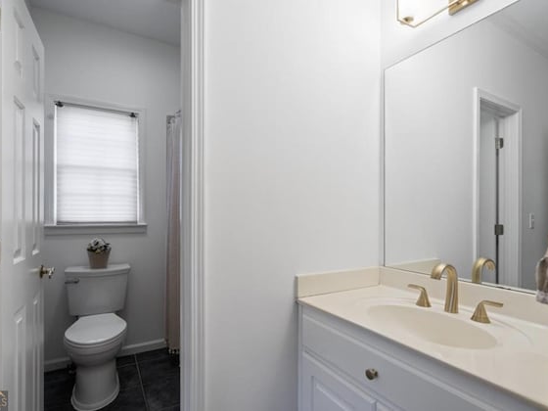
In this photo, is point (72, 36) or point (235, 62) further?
point (72, 36)

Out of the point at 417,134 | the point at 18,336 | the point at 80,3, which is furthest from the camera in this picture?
the point at 80,3

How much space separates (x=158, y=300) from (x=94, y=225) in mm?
825

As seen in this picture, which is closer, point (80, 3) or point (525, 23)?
point (525, 23)

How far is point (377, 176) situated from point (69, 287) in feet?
7.25

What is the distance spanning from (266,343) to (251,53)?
48.6 inches

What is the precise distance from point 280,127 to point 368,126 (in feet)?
1.87

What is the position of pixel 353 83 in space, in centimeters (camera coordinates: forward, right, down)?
(148, 41, -63)

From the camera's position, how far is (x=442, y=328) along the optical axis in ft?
3.71

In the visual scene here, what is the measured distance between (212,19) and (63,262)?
203 centimetres

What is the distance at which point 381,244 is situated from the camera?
1.58 m

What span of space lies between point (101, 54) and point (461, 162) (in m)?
2.61

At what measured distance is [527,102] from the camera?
1088 mm

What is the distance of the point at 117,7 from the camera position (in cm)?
200

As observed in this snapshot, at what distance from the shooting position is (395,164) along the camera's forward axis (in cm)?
154

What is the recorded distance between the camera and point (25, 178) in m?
1.07

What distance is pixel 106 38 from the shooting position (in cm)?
221

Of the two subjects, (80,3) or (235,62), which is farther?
(80,3)

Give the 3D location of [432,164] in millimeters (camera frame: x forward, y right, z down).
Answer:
(1447, 785, -203)

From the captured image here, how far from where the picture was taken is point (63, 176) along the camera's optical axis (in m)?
2.08

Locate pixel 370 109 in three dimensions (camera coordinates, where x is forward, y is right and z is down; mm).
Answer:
(1556, 519, -523)

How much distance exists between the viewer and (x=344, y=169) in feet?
4.78

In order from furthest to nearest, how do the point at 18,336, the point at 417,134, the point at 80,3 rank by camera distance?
the point at 80,3 → the point at 417,134 → the point at 18,336
